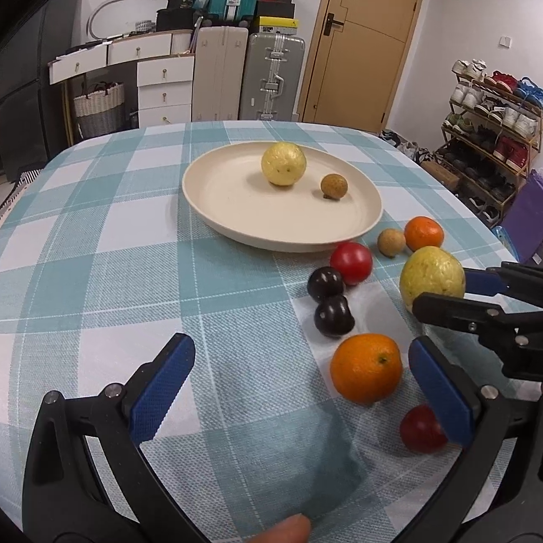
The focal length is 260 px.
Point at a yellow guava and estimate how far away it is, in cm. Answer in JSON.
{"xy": [283, 163], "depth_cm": 28.0}
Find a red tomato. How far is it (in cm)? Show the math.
Location: (352, 262)
Endpoints: (339, 245), (366, 278)
Size in pixels = √((366 - 339)² + (278 - 245)²) = 43 px
True size ≈ 3.7 cm
Distance from the camera = focal length · true size / size in pixels = 260 · 3.7 / 43 = 22.4 cm
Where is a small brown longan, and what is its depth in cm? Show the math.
Location: (333, 185)
Endpoints: (320, 187), (347, 187)
Size in pixels = 347 - 320 = 27 px
True size ≈ 3.3 cm
Distance from the camera = focal length · true size / size in pixels = 260 · 3.3 / 27 = 31.8 cm
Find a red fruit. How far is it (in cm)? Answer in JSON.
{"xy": [421, 428], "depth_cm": 11.6}
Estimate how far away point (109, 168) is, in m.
0.288
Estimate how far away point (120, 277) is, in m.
0.179
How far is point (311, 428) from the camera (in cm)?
13.5
